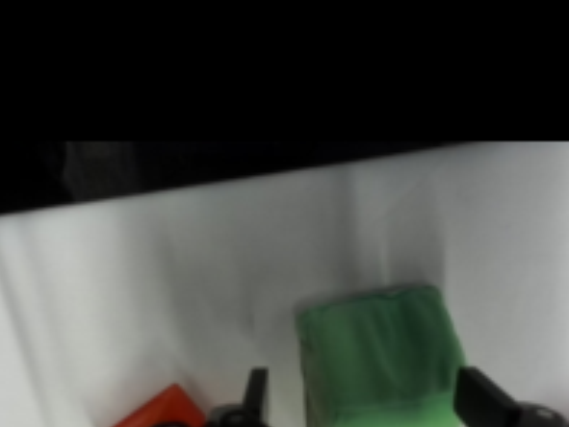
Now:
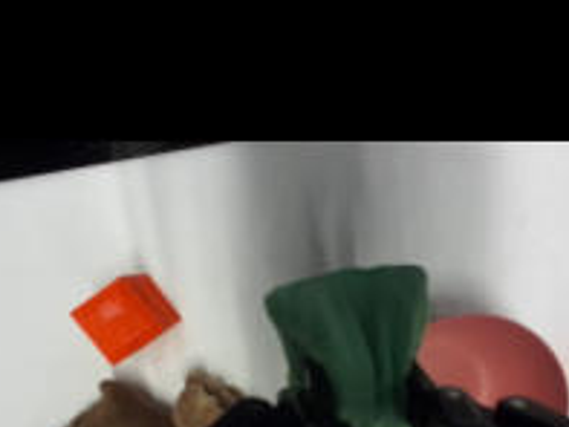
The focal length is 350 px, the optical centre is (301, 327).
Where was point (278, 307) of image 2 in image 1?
moved
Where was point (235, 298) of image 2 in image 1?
hidden
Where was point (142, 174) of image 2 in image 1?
[164, 220]
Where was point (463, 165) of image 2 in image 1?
out of view
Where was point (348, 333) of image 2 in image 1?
moved
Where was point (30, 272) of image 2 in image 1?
out of view
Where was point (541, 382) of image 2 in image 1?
out of view
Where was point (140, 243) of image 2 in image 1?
[159, 337]
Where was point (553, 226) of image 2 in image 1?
out of view
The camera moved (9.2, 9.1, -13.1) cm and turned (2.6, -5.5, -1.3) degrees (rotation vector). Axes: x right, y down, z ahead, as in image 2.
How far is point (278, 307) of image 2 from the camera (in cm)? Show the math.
Same point in image 1: it moved, so can't triangulate
Depth ~ 15.5 cm
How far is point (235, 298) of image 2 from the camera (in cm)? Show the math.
Same point in image 1: hidden, so can't triangulate
Depth ~ 33.6 cm
